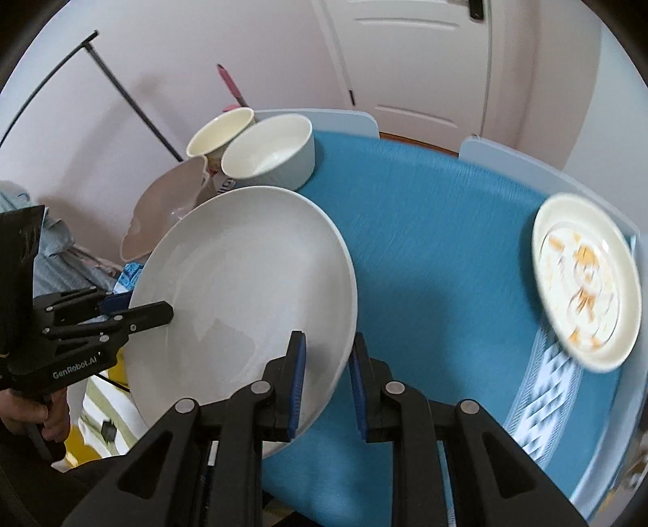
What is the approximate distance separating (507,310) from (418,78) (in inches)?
48.42

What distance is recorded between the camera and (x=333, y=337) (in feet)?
0.399

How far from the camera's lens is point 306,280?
0.150 metres

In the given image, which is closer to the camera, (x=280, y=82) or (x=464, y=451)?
(x=464, y=451)

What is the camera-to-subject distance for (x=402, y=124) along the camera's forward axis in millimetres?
1191

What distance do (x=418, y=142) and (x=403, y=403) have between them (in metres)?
1.515

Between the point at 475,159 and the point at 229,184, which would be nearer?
the point at 475,159

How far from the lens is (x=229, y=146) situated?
26.8cm

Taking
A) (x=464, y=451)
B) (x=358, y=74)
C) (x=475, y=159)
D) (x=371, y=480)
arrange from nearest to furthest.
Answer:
(x=464, y=451) → (x=371, y=480) → (x=475, y=159) → (x=358, y=74)

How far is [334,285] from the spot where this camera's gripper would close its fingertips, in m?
0.031

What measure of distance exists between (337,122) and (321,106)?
1.056 m

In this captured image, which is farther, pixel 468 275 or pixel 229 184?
pixel 229 184

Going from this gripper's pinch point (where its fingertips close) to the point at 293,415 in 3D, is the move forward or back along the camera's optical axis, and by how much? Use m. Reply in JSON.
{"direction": "back", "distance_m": 0.060}

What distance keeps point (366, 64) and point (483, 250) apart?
1.281m

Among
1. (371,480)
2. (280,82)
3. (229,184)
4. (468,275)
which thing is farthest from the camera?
(280,82)

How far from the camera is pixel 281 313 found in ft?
0.496

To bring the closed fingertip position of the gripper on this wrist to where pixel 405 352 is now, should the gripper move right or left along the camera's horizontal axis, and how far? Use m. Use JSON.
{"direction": "right", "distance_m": 0.064}

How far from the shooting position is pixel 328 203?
0.847 feet

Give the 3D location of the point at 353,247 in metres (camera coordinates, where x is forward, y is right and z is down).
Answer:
(0.230, 0.029, -0.024)

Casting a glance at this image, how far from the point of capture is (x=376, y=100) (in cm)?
113.0

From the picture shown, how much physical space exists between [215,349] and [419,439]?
0.455 feet

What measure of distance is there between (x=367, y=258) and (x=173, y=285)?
0.546ft

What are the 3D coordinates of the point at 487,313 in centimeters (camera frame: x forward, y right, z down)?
(17.2, 13.6, 3.3)

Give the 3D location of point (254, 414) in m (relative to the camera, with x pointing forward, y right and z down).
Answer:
(0.065, -0.020, 0.042)

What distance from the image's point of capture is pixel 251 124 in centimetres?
29.3

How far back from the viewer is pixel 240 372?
0.465 feet

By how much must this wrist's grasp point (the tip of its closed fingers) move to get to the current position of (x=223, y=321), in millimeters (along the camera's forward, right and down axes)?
(29, -68, -4)
